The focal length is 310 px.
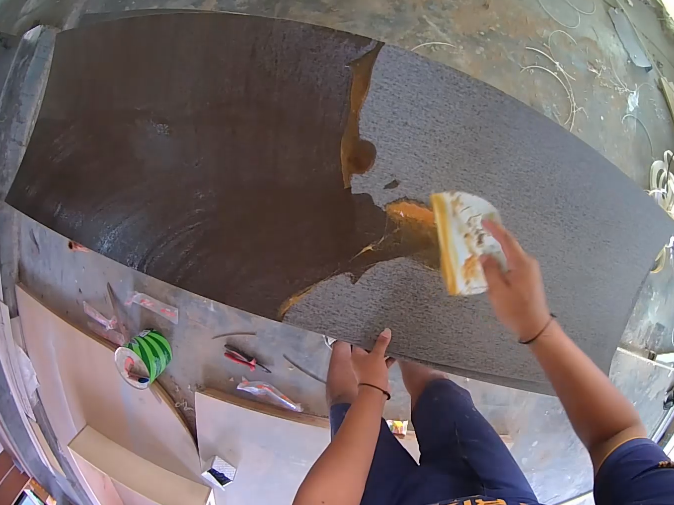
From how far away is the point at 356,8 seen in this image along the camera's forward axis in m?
0.894

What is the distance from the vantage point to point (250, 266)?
52.8 cm

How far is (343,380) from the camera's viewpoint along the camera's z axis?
725 mm

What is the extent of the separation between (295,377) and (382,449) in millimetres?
666

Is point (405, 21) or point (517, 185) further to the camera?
point (405, 21)

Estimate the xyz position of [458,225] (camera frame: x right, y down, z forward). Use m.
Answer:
(0.162, -0.038, 0.389)

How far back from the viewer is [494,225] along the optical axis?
0.323 m

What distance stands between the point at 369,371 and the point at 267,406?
83.2 centimetres

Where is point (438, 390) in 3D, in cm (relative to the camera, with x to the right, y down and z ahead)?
(21.6, 30.4, 59.5)

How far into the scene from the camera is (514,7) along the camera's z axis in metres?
0.826

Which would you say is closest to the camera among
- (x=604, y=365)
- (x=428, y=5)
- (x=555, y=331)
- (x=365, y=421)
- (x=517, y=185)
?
(x=555, y=331)

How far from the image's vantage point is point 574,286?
0.528 metres

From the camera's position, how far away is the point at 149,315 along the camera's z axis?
3.581 feet

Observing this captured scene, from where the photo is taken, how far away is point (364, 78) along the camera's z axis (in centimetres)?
43.6

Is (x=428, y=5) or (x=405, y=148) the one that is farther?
(x=428, y=5)

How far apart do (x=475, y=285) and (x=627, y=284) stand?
22.09 inches

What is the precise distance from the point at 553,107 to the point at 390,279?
3.525 ft

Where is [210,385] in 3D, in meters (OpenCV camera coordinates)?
(-0.551, 0.554, 1.137)

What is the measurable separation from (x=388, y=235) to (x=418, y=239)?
2.04 inches

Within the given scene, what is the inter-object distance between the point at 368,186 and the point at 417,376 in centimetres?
50.6

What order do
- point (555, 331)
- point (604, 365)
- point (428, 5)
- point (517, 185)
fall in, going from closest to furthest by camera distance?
point (555, 331) → point (517, 185) → point (604, 365) → point (428, 5)

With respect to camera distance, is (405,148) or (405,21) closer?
(405,148)

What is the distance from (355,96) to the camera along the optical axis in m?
0.455
